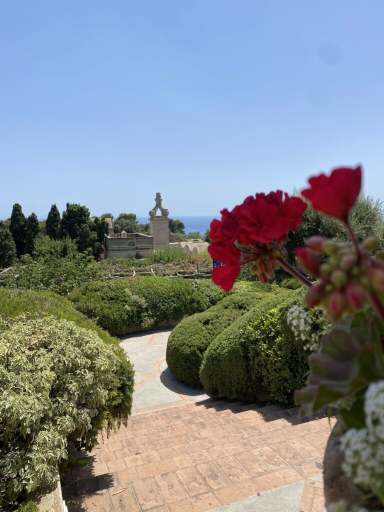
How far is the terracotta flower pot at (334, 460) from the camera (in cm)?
85.1
